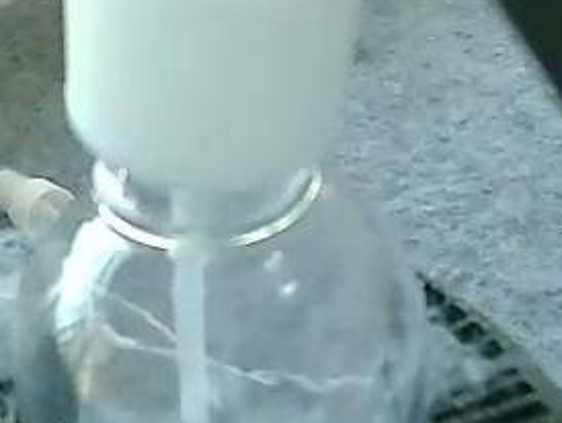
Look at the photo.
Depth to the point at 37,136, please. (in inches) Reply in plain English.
The distance from the camera to the point at 37,136 is 16.2 inches.
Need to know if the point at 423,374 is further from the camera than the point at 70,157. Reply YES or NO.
NO
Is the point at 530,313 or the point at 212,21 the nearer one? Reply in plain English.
Between the point at 530,313 and the point at 212,21, the lens is nearest to the point at 212,21.
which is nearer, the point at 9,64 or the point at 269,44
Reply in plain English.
Comparing how far the point at 9,64 and the point at 269,44 are from the camera, the nearer is the point at 269,44.
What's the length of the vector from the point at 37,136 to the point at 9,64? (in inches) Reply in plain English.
The Euclidean distance from the point at 37,136 to the point at 9,64 measures 3.2 inches.
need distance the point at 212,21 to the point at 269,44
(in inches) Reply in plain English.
The distance of the point at 212,21 from the point at 269,44 is about 0.2 inches.
